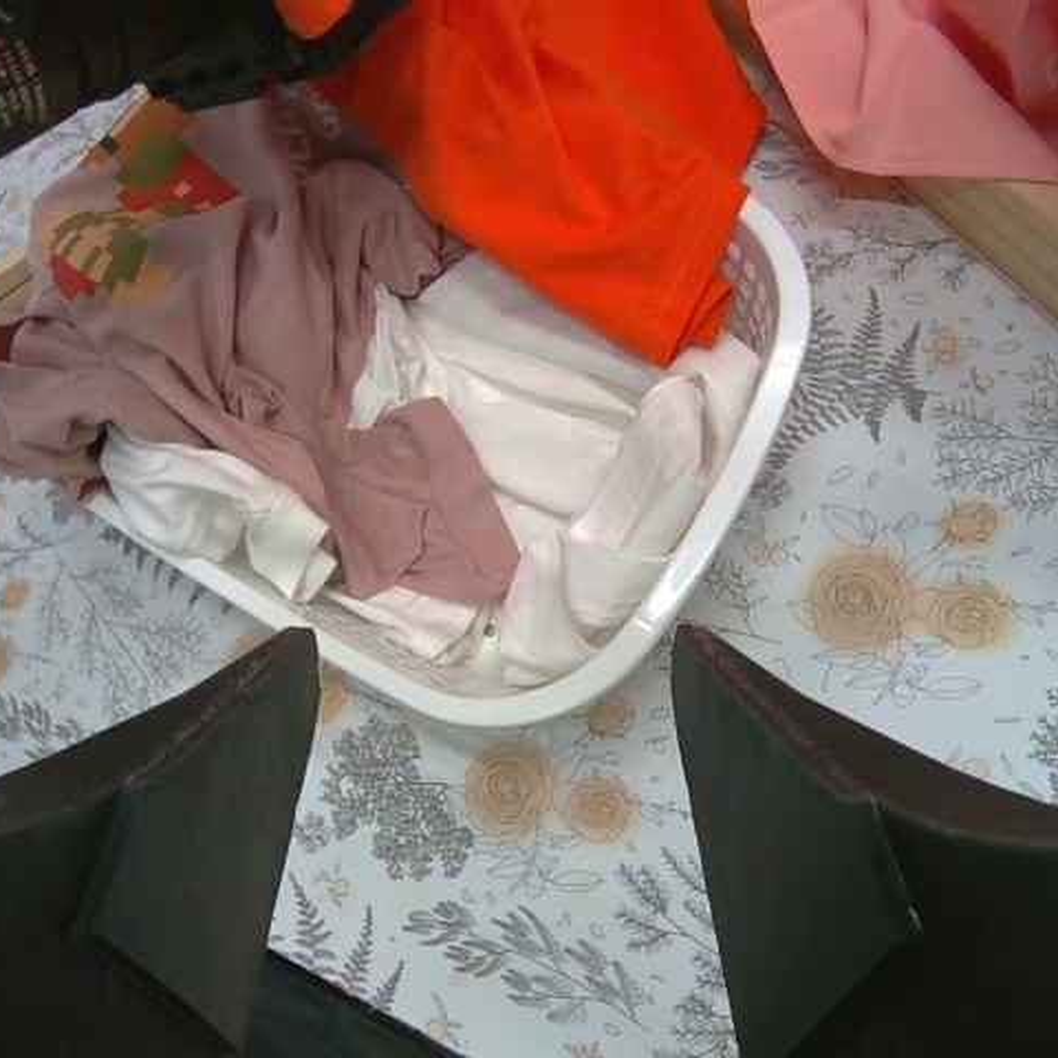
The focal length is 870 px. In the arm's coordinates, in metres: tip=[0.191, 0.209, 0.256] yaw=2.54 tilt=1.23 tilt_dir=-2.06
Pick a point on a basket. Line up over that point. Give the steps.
Basket: pixel (761, 263)
Spot straight below the gripper: (678, 763)
Error right in the picture ~ 0.055 m
Error up in the picture ~ 0.181 m
Picture right, in the arm's axes = (cos(yaw), sin(yaw)) = (cos(2.54), sin(2.54)) = (-0.824, 0.566)
Picture up, in the arm's axes = (-sin(yaw), cos(yaw)) = (-0.566, -0.824)
Move = error right * picture right + error up * picture up = 0.055 * (-0.824, 0.566) + 0.181 * (-0.566, -0.824) = (-0.148, -0.118) m
Target = tip + move = (0.191, 0.209) + (-0.148, -0.118) = (0.043, 0.091) m
Distance to move = sqrt((-0.148)**2 + (-0.118)**2) = 0.189 m
Lined up already (within 0.02 m)? 0.189 >= 0.02, so no
